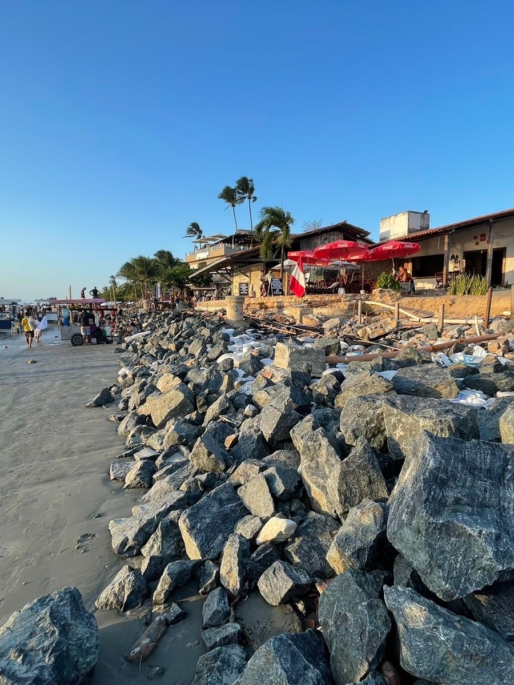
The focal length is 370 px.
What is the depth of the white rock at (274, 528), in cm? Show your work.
Opposite edges: (259, 531), (295, 531)
True span ~ 26.6 cm
Apparent span = 295 - 259 = 36 px
Depth = focal length * true span / apparent span = 370 * 26.6 / 36 = 273.4 cm
